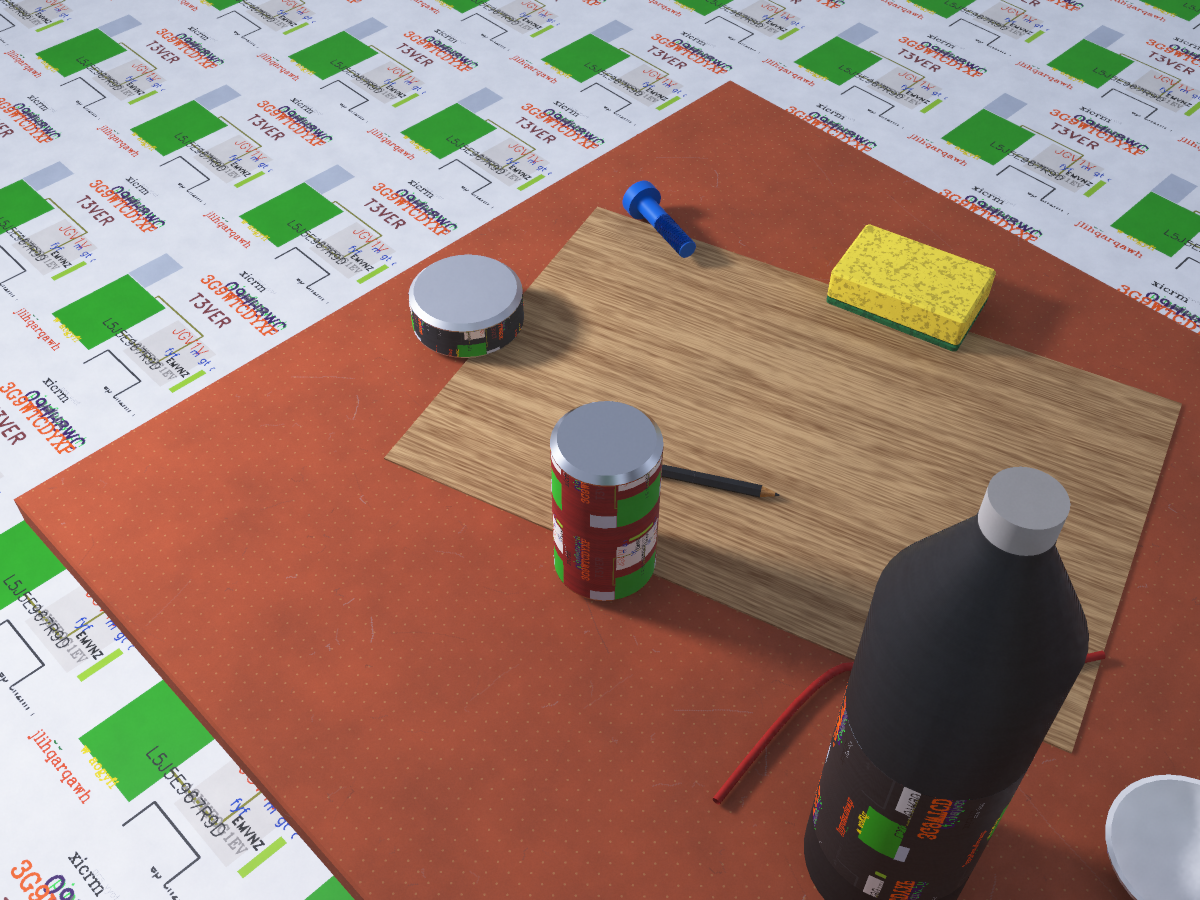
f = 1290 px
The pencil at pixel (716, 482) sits 873 millimetres from the camera.
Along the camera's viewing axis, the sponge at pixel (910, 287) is 968 millimetres out.
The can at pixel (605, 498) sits 736 millimetres from the camera.
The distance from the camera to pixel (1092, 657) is 787 millimetres.
